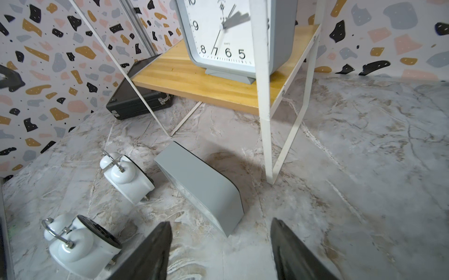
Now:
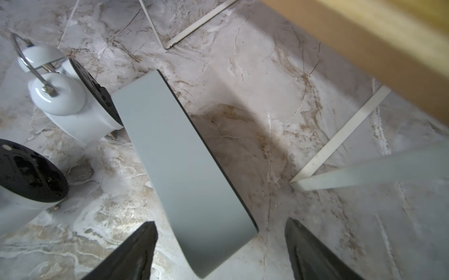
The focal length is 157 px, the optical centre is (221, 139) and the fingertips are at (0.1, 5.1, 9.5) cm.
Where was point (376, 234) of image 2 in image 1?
[331, 191]
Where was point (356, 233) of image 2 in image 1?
[319, 195]
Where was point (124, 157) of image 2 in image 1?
[157, 209]
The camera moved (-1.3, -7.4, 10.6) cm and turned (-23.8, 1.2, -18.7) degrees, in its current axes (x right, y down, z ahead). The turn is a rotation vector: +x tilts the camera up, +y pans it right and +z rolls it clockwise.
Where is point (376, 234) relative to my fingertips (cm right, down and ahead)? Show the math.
Same point in image 1: (331, 191)
Lens distortion: small
With the camera's turn undone = (331, 191) rotated by (23.8, -1.2, 18.7) degrees = (307, 153)
Parallax in y = 153 - 234 = -81 px
Pixels from centre = 153 - 139 = 14 px
Depth = (focal length * move down - pixels from centre * move ahead) / parallax = (157 * (-7.4) - 14 * 10.6) / (-81) = (-1161.8 - 148.4) / (-81) = -1310.2 / (-81) = 16.2 cm
Right of the camera ≈ 16.1 cm
Down from the camera ≈ 9.2 cm
From the fingertips = (right, down, depth) - fingertips = (16.1, 9.2, 16.2) - (0.1, 5.1, 9.5) = (16.0, 4.1, 6.7) cm
Between the fingers? no
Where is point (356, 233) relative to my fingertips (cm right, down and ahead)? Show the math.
Same point in image 1: (319, 195)
Lens distortion: small
With the camera's turn undone = (319, 195) rotated by (23.8, -1.2, 18.7) degrees = (295, 153)
Parallax in y = 153 - 233 = -80 px
Pixels from centre = 153 - 139 = 14 px
Depth = (focal length * move down - pixels from centre * move ahead) / parallax = (157 * (-7.4) - 14 * 10.6) / (-80) = (-1161.8 - 148.4) / (-80) = -1310.2 / (-80) = 16.4 cm
Right of the camera ≈ 14.2 cm
Down from the camera ≈ 9.2 cm
From the fingertips = (right, down, depth) - fingertips = (14.2, 9.2, 16.4) - (0.1, 5.1, 9.5) = (14.1, 4.1, 6.9) cm
Between the fingers? no
